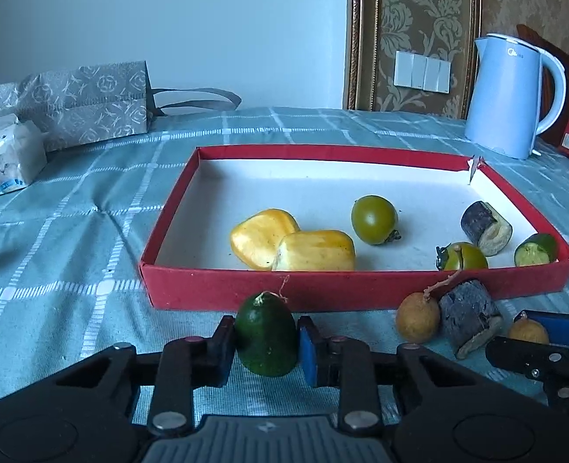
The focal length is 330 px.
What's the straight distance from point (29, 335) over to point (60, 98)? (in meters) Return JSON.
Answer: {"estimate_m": 0.409}
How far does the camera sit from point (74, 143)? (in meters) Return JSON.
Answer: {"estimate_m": 0.407}
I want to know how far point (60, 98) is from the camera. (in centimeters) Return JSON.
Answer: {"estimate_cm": 38.8}
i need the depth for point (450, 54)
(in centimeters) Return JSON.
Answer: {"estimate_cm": 69.6}
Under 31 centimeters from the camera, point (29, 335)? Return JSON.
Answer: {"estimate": true}
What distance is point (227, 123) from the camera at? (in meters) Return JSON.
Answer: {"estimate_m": 0.513}
